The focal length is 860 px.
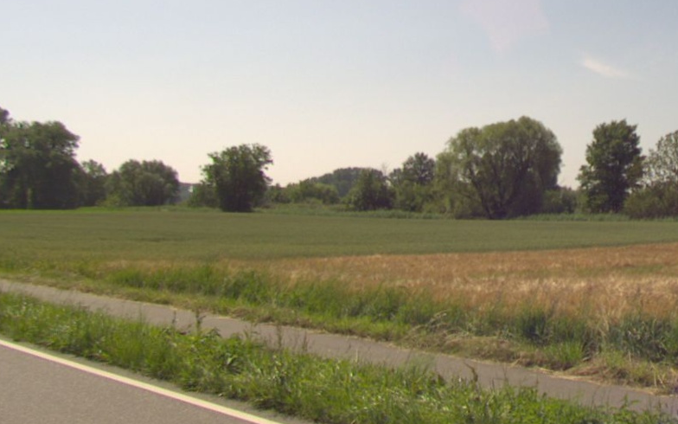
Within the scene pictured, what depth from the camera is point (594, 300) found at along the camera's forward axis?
1180cm

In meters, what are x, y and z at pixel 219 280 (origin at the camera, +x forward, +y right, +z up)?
(17.27, -2.18, -1.26)

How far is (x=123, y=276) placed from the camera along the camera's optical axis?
19.5m

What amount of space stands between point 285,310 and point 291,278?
2.28 m

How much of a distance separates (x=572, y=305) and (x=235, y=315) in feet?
18.6

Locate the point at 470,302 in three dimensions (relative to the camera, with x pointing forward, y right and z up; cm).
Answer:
(1224, 189, -125)

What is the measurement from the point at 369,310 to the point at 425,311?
3.99ft

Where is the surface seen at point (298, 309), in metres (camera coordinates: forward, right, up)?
(14.60, -0.58, -1.54)

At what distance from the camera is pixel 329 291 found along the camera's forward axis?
1466 centimetres

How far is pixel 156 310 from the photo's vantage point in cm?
1546

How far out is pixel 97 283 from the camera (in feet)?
65.4

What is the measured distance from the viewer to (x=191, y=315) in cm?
1496

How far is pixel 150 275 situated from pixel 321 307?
6.40m

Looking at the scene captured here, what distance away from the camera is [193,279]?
17520mm

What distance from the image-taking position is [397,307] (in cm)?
1313

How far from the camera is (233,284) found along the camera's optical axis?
55.0 ft

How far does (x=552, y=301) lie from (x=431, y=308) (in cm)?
175
